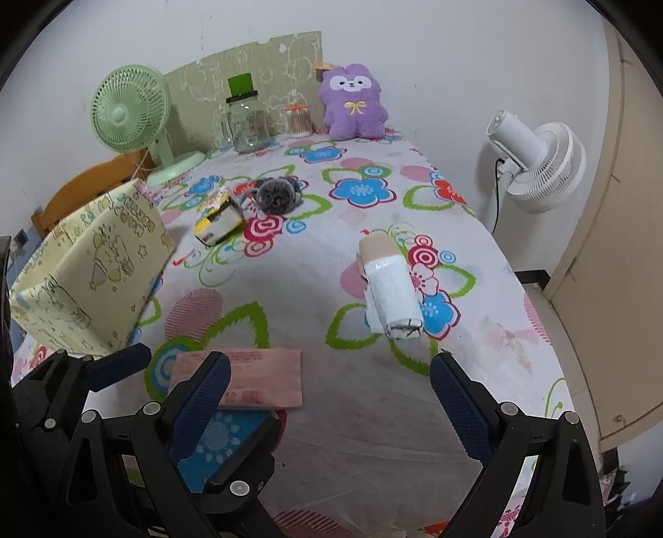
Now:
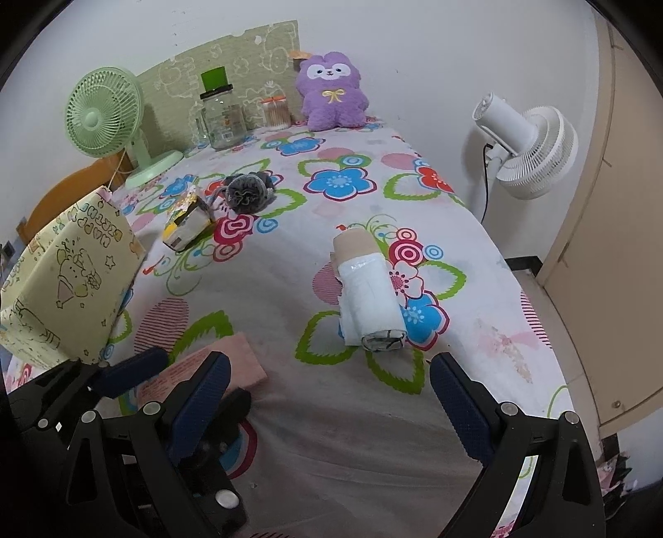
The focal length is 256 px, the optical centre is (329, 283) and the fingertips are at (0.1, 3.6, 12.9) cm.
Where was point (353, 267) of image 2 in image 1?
[377, 266]
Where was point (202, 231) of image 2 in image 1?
[234, 228]
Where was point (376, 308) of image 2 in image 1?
[398, 301]
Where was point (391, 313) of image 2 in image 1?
[412, 305]
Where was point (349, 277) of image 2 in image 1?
[373, 275]
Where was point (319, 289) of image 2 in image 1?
[346, 284]
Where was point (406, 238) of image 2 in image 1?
[423, 244]
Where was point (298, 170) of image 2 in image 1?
[322, 177]
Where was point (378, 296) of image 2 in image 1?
[400, 292]
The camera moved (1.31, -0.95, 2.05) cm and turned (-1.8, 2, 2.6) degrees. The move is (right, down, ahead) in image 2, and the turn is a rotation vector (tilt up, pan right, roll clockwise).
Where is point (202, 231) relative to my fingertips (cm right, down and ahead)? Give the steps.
Match in image 1: (234, 228)
Lens distortion: too large to triangulate
Estimated depth ≈ 24.6 cm
Right of the camera ≈ -13.6 cm
Down from the camera ≈ -5.6 cm
Offset = (right, down, depth) - fingertips = (-13.6, -5.6, 24.6) - (0.1, 3.6, 12.9) = (-13.7, -9.2, 11.7) cm
Between the fingers? no
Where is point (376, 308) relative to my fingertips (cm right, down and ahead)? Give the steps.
Match in image 1: (398, 301)
Lens distortion: small
Without the rotation = (398, 301) rotated by (1.8, -2, -2.6) degrees = (389, 290)
Disparity in y = 290 - 308 = -18 px
Pixels from centre = 290 - 283 = 7 px
Depth = (focal length * move down - pixels from centre * move ahead) / disparity = (256 * (-0.95) - 7 * 2.05) / (-18) = (-243.2 - 14.35) / (-18) = -257.55 / (-18) = 14.3 cm
Right of the camera = (x - centre x) * depth / focal length = (376 - 329) * 14.3 / 256 = 2.6 cm
Down from the camera = (y - centre y) * depth / focal length = (308 - 283) * 14.3 / 256 = 1.4 cm
Offset = (right, down, depth) - fingertips = (2.6, 1.4, 14.3) - (0.1, 3.6, 12.9) = (2.5, -2.2, 1.4) cm
Between the fingers? no
